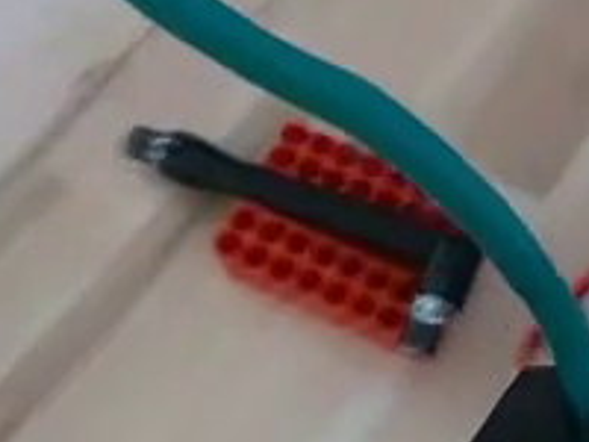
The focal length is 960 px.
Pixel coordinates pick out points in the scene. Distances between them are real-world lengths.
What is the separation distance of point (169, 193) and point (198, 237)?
1.7 cm

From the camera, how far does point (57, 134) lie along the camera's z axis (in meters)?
0.295

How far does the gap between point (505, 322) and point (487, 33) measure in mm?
96

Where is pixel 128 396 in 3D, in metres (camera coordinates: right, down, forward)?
(-0.041, 0.045, 0.256)

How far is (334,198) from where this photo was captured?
0.821 feet

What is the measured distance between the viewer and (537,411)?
0.283 ft

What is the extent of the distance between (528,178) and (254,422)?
10.3 cm

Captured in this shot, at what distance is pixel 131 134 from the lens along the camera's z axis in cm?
27.7

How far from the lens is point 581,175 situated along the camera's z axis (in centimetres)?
26.9

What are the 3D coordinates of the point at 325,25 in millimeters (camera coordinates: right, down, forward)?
(11, -61, 303)

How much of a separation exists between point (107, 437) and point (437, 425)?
0.083 meters

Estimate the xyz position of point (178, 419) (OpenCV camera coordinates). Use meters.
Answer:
(-0.028, 0.051, 0.251)

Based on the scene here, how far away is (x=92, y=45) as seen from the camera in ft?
1.009

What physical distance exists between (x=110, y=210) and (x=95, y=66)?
5.0cm

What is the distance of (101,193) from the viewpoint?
28.4 cm

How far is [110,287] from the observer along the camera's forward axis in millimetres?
270

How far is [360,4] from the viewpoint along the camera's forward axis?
12.00 inches
